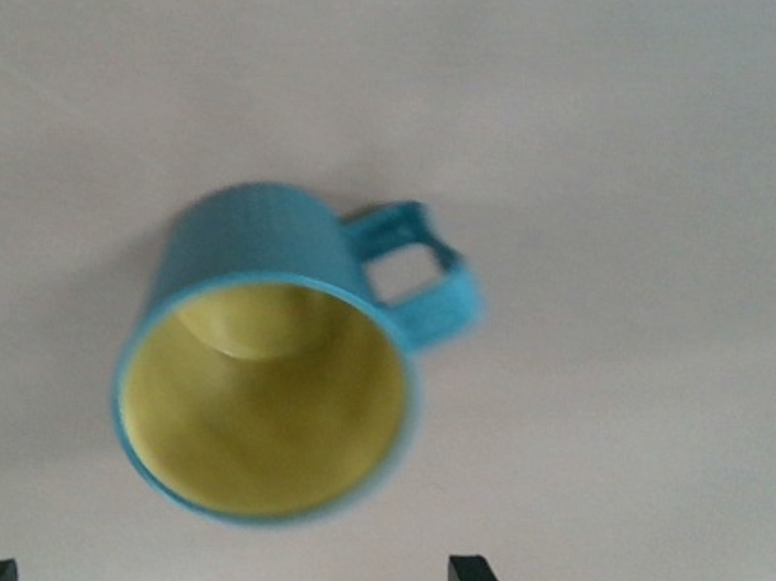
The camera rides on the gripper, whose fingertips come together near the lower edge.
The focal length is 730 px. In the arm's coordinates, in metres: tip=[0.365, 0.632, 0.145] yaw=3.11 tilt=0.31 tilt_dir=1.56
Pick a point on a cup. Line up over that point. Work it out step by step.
Cup: at (268, 379)
Going straight down, the gripper lands at: (247, 324)
Offset right in the image ≈ 0.009 m
Offset up in the image ≈ -0.018 m
Image right, in the arm's axes = (cos(yaw), sin(yaw)) = (cos(3.11), sin(3.11)) = (-1.000, 0.032)
Image up, in the arm's axes = (-sin(yaw), cos(yaw)) = (-0.032, -1.000)
Move = offset right × image right + offset up × image up = 0.009 × (-1.000, 0.032) + (-0.018) × (-0.032, -1.000) = (-0.008, 0.018) m
Target = tip + move = (0.365, 0.632) + (-0.008, 0.018) = (0.357, 0.650) m
Distance to move = √((-0.008)² + 0.018²) = 0.01970 m
Lined up before the move (within 0.02 m)? 0.01970 < 0.02, so yes
